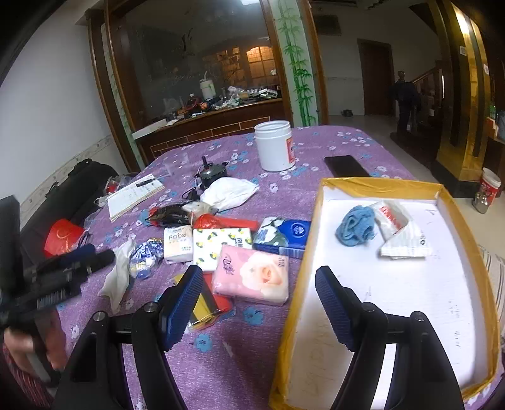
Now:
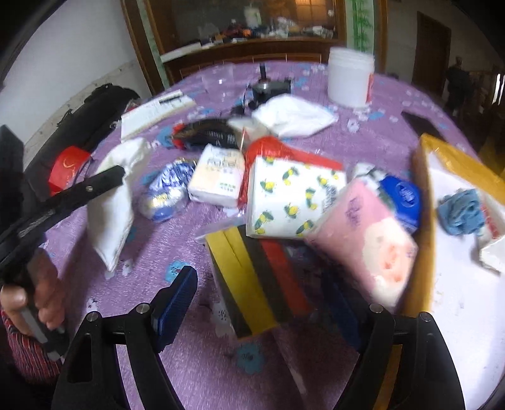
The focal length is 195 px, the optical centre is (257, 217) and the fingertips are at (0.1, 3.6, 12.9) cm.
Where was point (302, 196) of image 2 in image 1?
[220, 247]
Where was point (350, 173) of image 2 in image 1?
[259, 226]
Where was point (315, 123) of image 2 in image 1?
[244, 194]
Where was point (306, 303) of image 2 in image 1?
[228, 304]
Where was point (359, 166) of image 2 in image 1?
[265, 220]
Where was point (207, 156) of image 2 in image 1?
[168, 235]
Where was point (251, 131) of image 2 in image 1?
[197, 211]
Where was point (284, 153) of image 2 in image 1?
[212, 224]
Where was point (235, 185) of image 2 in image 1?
[190, 246]
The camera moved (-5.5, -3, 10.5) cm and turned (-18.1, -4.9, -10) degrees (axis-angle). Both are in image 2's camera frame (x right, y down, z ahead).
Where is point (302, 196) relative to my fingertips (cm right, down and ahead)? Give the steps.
Same point in image 1: (220, 247)
Lens distortion: small
With the camera's turn undone = (220, 247) rotated by (18.1, 4.9, 10) degrees = (238, 180)
Parallax in x = 238 − 302 = -64 px
Pixels from centre = 238 − 257 = -19 px
Depth = (focal length × move right − pixels from centre × move ahead) ÷ parallax = (195 × (-5.5) − (-19) × 10.5) ÷ (-64) = (-1072.5 − (-199.5)) ÷ (-64) = -873 ÷ (-64) = 13.6 cm
Right of the camera = (x − centre x) × depth ÷ focal length = (302 − 257) × 13.6 ÷ 195 = 3.1 cm
Down from the camera = (y − centre y) × depth ÷ focal length = (196 − 217) × 13.6 ÷ 195 = -1.5 cm
Offset = (right, down, depth) − fingertips = (3.1, -1.5, 13.6) − (0.1, 3.6, 12.9) = (3.0, -5.1, 0.7) cm
If I closed now, would that point be between the fingertips? no
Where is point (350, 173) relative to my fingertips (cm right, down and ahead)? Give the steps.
Same point in image 1: (259, 226)
Lens distortion: too large to triangulate
Estimated depth ≈ 16.1 cm
Right of the camera ≈ 8.5 cm
Down from the camera ≈ -4.0 cm
Offset = (right, down, depth) − fingertips = (8.5, -4.0, 16.1) − (0.1, 3.6, 12.9) = (8.4, -7.6, 3.2) cm
If I closed now, would that point be between the fingertips? no
